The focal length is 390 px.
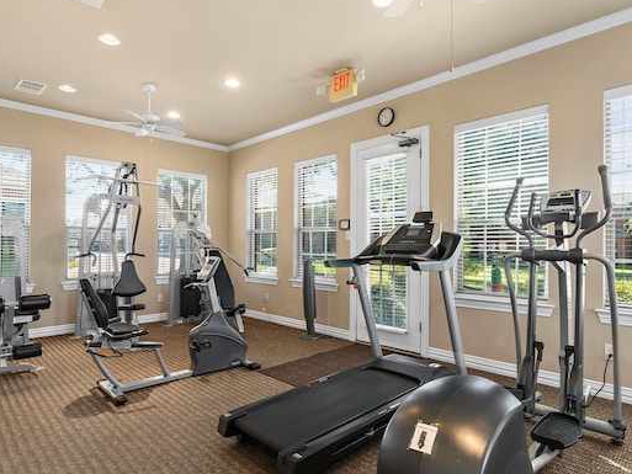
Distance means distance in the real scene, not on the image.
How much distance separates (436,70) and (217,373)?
369 centimetres

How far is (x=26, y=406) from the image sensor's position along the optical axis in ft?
9.61

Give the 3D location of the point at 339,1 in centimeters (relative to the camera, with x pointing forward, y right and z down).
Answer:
(289, 17, -171)

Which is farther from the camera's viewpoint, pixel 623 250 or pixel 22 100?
pixel 22 100

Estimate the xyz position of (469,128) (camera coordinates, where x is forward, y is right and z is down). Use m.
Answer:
(3.88, 1.52, -1.07)

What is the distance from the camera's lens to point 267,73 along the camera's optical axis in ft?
13.5

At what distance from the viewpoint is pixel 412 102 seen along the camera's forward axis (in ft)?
14.3

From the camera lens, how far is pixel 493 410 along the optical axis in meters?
1.23

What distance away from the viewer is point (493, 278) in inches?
147

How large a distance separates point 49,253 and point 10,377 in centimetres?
211

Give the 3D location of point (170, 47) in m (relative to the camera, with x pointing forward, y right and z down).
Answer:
(3.57, -1.31, -1.70)

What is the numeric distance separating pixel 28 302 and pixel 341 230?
3452 mm

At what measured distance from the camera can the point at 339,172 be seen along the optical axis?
513 centimetres

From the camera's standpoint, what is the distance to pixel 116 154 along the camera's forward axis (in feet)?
19.1

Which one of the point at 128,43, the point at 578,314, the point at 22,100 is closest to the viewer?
the point at 578,314

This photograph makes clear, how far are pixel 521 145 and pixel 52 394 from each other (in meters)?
4.55

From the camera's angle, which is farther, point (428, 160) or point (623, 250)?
point (428, 160)

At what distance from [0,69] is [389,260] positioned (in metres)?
4.40

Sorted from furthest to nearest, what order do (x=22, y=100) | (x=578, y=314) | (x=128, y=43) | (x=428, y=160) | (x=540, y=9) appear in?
(x=22, y=100) > (x=428, y=160) > (x=128, y=43) > (x=540, y=9) > (x=578, y=314)

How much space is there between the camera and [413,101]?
14.3 ft

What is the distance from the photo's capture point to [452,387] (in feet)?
4.40

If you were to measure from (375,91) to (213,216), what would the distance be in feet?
11.8

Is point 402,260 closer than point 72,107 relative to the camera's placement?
Yes
